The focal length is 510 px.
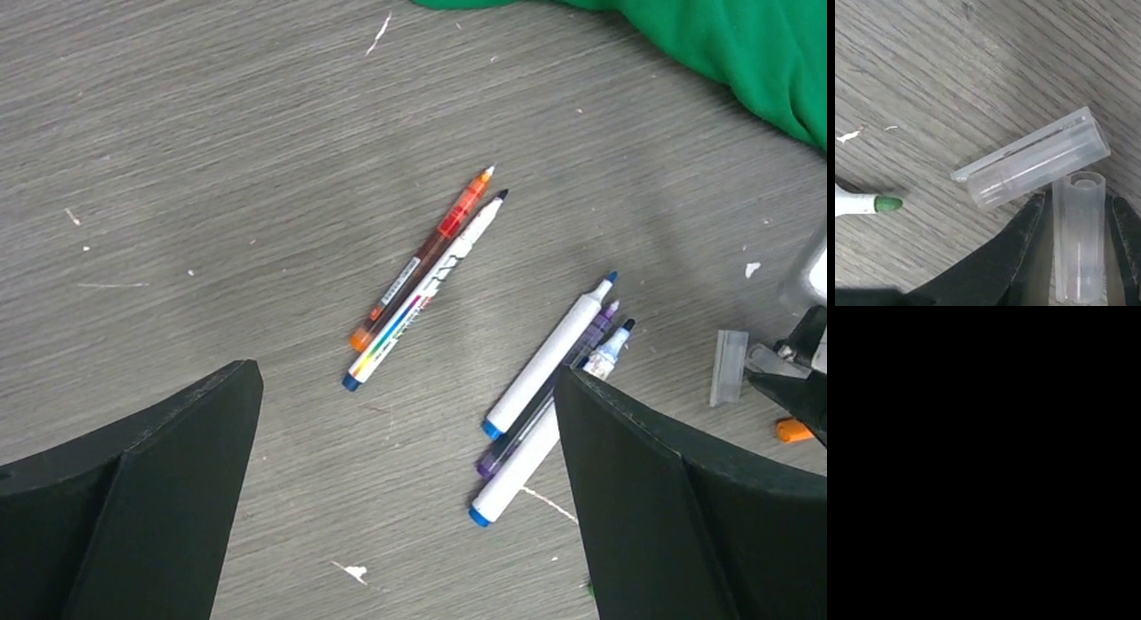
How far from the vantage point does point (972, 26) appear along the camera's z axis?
134 mm

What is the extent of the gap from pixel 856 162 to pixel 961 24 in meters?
0.051

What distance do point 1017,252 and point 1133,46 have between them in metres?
0.063

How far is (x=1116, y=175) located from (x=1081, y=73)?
1.25 inches

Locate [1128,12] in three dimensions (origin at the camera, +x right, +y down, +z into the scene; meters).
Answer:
(0.036, -0.036, 0.125)

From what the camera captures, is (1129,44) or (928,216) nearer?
(1129,44)

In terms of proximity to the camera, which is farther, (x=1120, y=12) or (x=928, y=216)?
(x=928, y=216)

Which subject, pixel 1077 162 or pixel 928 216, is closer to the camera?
pixel 1077 162

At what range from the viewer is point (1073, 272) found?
0.143 metres

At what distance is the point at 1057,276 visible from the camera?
14.7 cm

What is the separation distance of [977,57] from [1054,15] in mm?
23

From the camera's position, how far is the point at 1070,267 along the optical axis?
143mm

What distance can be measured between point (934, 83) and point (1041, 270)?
0.057m

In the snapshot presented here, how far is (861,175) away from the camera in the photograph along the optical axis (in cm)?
15.7

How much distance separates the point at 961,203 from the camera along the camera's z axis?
0.511ft

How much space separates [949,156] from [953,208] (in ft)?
0.055

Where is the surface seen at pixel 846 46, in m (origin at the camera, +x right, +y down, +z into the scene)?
(-0.036, -0.028, 0.142)

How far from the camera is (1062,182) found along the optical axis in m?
0.137

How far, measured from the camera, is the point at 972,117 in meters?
0.144

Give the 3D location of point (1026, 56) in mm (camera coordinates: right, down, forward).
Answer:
(11, -25, 134)

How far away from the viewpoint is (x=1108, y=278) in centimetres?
13.9
